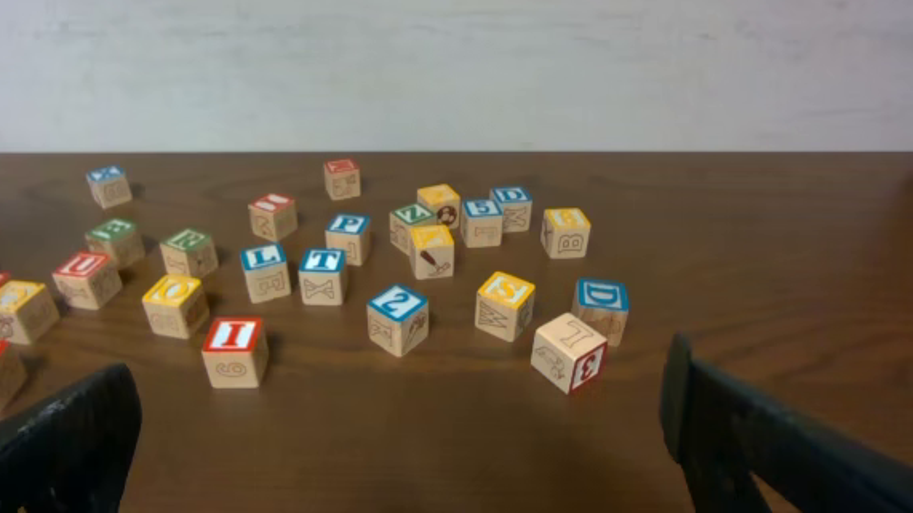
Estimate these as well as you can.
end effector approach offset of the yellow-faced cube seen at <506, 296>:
21.9 cm
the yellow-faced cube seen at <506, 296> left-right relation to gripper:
right
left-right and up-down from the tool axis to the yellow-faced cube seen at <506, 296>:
right: 7.1 cm, down: 11.5 cm
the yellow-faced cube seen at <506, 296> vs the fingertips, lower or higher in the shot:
higher
